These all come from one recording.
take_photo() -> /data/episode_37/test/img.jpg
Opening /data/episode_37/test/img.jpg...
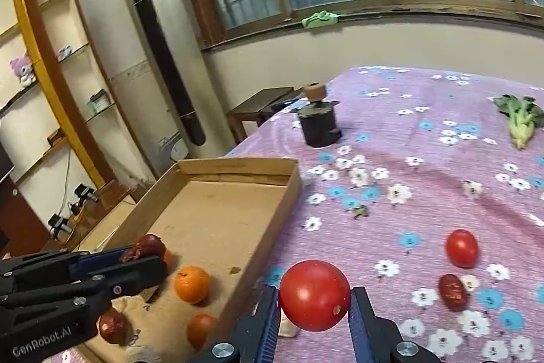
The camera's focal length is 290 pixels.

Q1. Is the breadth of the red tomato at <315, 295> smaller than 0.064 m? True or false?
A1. True

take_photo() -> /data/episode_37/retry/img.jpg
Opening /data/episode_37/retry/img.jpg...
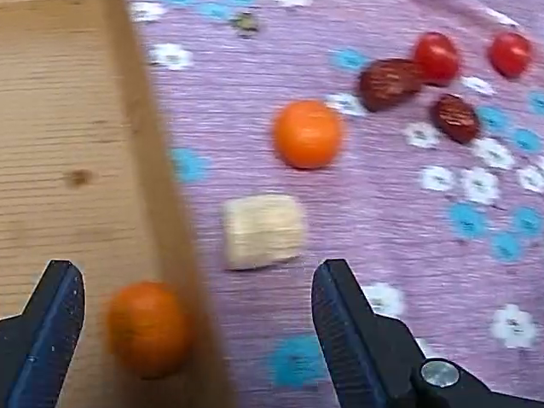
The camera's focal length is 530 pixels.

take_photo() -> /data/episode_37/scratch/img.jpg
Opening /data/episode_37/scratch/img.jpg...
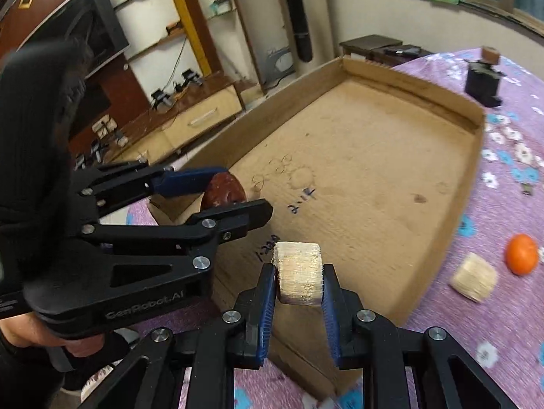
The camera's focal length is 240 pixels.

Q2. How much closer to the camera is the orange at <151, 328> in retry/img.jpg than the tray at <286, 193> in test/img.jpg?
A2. 0.148 m

